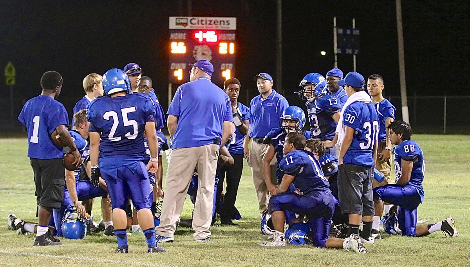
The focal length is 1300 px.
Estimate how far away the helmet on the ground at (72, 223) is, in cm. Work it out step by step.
Edge pixels: (72, 206), (72, 239)
Real size ≈ 37.8 cm
Size in pixels = 239 - 206 = 33 px
Depth = focal length * real size / size in pixels = 1300 * 37.8 / 33 = 1489.1 cm
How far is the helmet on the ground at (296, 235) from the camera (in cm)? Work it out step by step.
Edge pixels: (285, 233), (309, 233)
Real size ≈ 26.8 cm
Size in pixels = 309 - 285 = 24 px
Depth = focal length * real size / size in pixels = 1300 * 26.8 / 24 = 1451.7 cm
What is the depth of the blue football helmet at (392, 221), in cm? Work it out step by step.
Edge pixels: (391, 206), (395, 235)
Real size ≈ 35.0 cm
Size in pixels = sqrt((395 - 391)^2 + (235 - 206)^2) = 29 px
Depth = focal length * real size / size in pixels = 1300 * 35.0 / 29 = 1569.0 cm
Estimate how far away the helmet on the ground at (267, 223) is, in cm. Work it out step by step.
Edge pixels: (265, 212), (270, 235)
Real size ≈ 28.4 cm
Size in pixels = sqrt((270 - 265)^2 + (235 - 212)^2) = 24 px
Depth = focal length * real size / size in pixels = 1300 * 28.4 / 24 = 1538.3 cm
